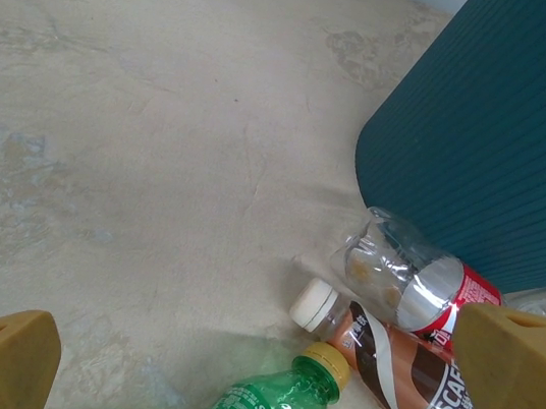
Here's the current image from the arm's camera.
Q1. In standard pixel coordinates, does the brown Nescafe bottle near x=412, y=375 have a larger x-coordinate than the green bottle near x=291, y=398?
A1. yes

Q2. Always grabbing the rightmost remaining item in view, which of the brown Nescafe bottle near x=412, y=375 or the green bottle near x=291, y=398 gets picked second?
A2. the green bottle

